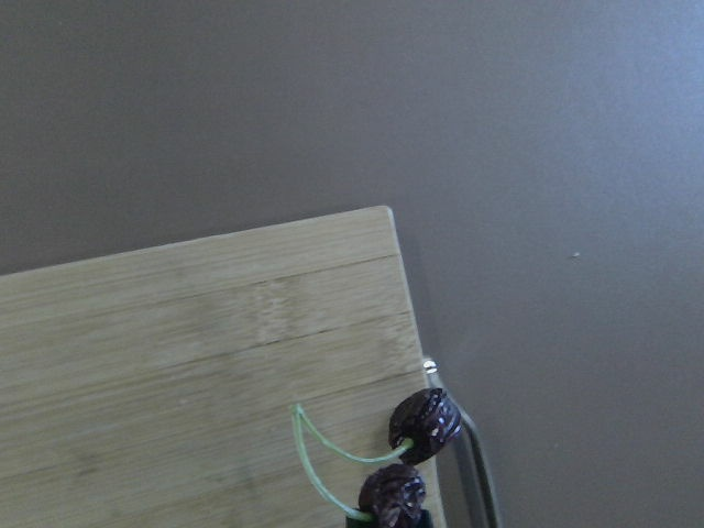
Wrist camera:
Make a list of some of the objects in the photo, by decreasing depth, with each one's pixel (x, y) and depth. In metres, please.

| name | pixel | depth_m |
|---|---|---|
| dark red cherry | [428, 417] | 0.176 |
| wooden cutting board | [156, 386] | 0.174 |
| dark red cherry | [394, 494] | 0.144 |

